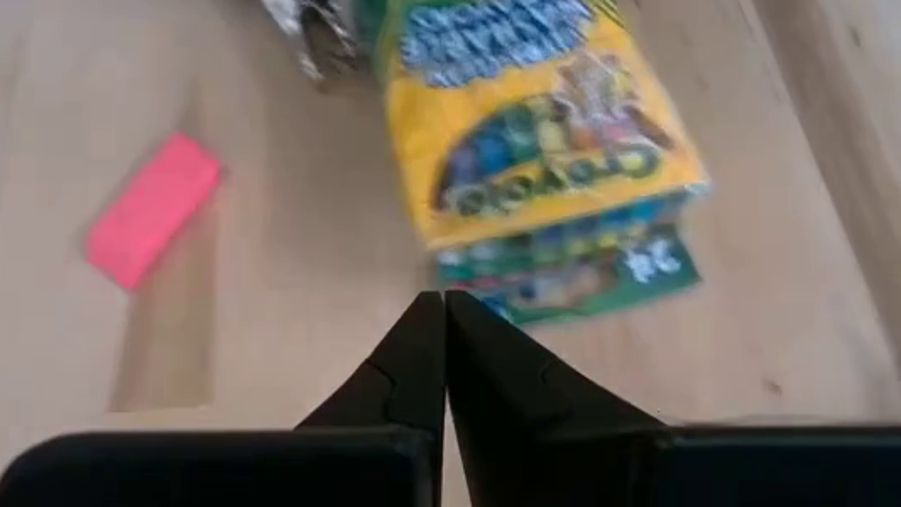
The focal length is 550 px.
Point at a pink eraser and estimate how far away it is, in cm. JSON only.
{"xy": [151, 208], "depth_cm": 17.4}
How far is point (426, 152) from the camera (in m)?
0.140
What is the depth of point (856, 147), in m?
0.156
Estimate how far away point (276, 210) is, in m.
0.173
